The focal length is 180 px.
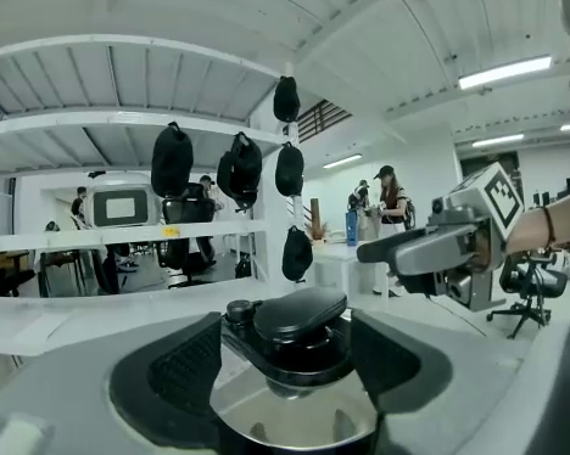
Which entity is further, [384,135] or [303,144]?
[303,144]

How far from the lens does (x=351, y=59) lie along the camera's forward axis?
64.73 inches

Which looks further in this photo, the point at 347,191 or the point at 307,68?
the point at 347,191

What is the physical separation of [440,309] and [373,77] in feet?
9.88

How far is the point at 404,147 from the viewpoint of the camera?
3573 millimetres

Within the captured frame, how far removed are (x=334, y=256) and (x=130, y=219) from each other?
1218 mm

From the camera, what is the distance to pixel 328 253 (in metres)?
1.37

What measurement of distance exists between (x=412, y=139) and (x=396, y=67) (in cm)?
228.3

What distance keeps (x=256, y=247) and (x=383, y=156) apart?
13.567ft

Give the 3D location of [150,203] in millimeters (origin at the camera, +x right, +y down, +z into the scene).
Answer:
(-592, -102, 709)

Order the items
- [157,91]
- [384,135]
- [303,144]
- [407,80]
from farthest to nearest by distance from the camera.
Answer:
[303,144] > [384,135] > [407,80] > [157,91]

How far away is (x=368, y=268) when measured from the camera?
2042 mm

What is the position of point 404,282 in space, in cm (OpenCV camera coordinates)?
(15.6, 7.4, 21.0)

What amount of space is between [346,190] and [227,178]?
457.9cm

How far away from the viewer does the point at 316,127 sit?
4.22 m

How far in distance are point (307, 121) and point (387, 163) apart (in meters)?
2.33

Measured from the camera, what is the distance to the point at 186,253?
1.60 meters

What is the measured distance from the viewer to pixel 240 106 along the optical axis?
116.2 centimetres

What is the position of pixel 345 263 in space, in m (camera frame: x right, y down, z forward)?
(0.413, 0.249, 1.217)

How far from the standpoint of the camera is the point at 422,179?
335.4 centimetres

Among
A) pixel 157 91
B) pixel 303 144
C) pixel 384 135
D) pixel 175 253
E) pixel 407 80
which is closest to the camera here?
pixel 157 91

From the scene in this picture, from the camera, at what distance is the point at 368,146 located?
4232mm

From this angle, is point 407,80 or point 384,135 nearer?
point 407,80
